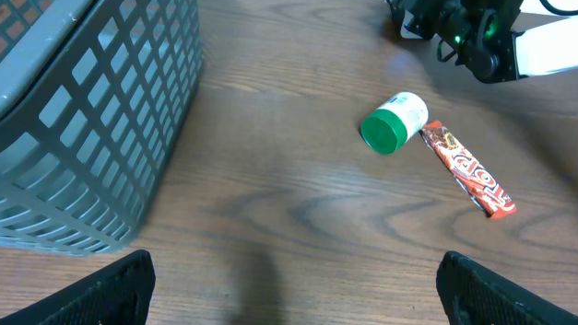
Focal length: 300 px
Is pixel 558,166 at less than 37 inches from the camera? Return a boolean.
True

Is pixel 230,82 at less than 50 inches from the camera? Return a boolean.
True

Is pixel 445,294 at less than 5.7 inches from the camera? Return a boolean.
True

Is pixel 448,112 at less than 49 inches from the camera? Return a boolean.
True

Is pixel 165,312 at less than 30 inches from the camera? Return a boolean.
True

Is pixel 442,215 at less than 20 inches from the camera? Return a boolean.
True

